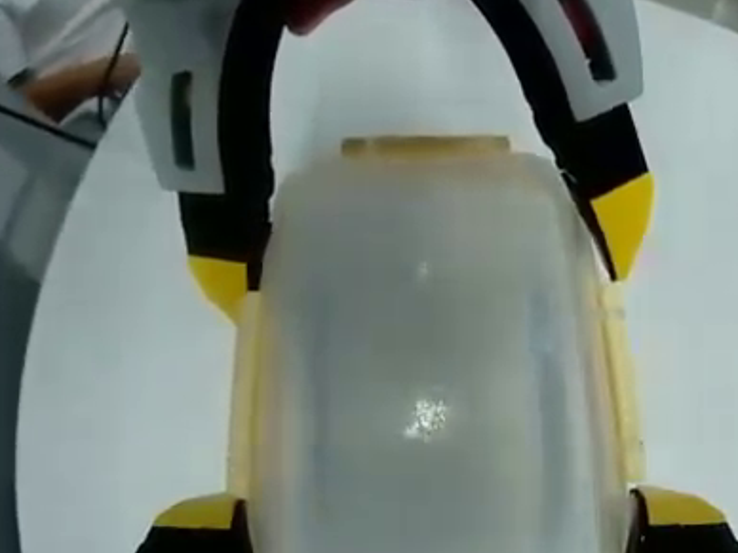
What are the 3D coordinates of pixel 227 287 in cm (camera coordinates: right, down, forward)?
(-4.8, 0.3, 13.1)

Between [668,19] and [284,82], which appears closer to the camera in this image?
[284,82]

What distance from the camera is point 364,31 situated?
31.1 centimetres

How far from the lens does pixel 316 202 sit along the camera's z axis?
0.650 feet

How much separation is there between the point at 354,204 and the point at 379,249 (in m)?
0.03

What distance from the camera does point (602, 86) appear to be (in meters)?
0.08

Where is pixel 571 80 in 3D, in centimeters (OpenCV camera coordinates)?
(4.5, -4.7, 7.8)

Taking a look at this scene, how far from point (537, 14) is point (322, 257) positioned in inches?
5.48

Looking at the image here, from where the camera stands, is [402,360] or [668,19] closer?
[402,360]

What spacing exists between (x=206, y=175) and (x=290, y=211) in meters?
0.10

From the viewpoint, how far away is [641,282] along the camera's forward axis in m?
0.18

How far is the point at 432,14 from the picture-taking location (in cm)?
31.6

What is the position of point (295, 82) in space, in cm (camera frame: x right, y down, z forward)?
(-6.1, -14.9, 28.4)

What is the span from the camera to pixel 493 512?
0.13 metres

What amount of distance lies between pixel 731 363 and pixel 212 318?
11.34 inches

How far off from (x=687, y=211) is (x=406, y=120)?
0.19 m

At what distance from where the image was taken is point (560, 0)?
0.218 ft

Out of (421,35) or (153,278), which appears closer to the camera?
(153,278)

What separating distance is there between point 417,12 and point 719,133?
0.959 ft

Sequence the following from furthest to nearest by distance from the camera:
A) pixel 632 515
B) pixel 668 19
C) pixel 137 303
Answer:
1. pixel 668 19
2. pixel 137 303
3. pixel 632 515

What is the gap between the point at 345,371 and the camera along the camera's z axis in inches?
6.48

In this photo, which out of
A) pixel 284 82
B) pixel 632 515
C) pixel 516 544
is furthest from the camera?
pixel 284 82

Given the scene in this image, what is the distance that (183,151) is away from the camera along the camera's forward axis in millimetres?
99
